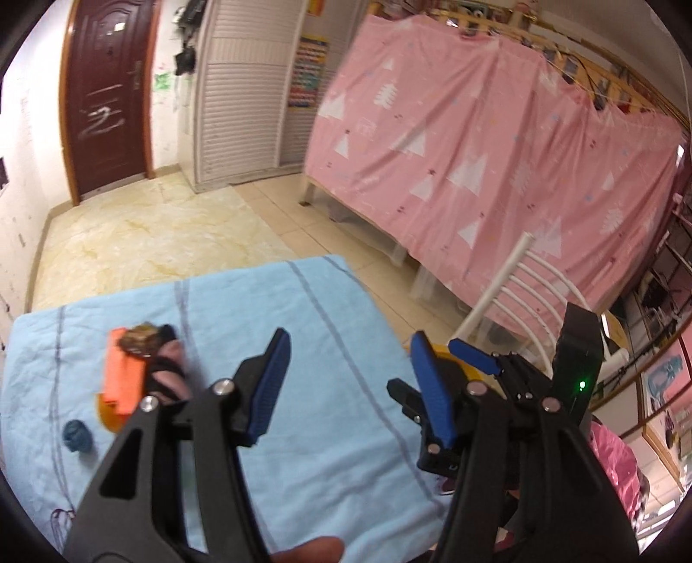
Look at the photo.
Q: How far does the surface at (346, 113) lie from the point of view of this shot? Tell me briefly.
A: About 1.45 m.
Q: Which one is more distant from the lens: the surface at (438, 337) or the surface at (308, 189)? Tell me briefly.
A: I'd go with the surface at (308, 189).
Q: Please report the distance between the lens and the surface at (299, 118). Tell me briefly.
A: 2.08 m or so.
